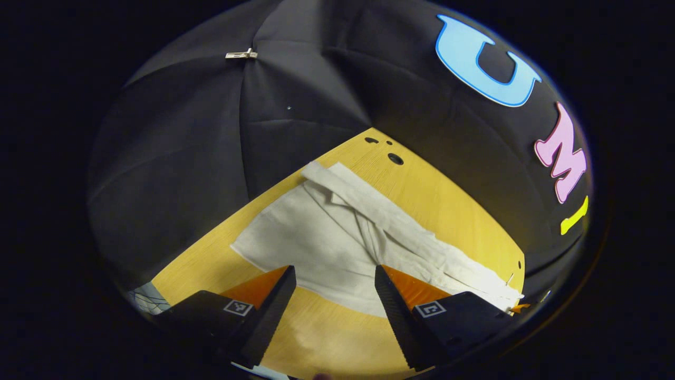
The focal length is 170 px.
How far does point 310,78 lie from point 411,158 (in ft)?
1.56

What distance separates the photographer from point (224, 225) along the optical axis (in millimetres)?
184

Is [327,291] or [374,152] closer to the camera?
[327,291]

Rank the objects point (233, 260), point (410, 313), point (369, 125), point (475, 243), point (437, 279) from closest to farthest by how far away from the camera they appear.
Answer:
point (410, 313), point (233, 260), point (437, 279), point (475, 243), point (369, 125)

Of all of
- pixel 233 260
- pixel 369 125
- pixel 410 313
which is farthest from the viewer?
pixel 369 125

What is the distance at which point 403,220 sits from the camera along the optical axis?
30.8 cm

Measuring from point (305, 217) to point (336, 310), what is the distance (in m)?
0.15

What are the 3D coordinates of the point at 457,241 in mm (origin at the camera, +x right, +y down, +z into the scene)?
(322, 149, 349)

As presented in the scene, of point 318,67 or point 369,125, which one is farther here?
point 369,125

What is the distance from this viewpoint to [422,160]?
1.968ft

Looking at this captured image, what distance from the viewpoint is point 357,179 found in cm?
35.2

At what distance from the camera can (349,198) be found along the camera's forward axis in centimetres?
28.1

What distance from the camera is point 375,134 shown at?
60.5 centimetres

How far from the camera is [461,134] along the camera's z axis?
1.318 ft

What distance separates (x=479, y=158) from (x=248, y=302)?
0.66 meters

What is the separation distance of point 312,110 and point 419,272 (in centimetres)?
61.5

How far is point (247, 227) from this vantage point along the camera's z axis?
0.20 meters

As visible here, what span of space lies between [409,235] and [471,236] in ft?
1.04

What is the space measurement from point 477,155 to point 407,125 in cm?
27.9

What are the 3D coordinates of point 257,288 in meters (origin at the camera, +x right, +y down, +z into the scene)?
(-0.054, 0.073, 0.088)

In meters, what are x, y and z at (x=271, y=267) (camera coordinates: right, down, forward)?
(-0.078, 0.102, 0.173)

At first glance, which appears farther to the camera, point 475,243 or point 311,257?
point 475,243

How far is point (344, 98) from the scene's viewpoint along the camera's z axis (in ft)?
1.66
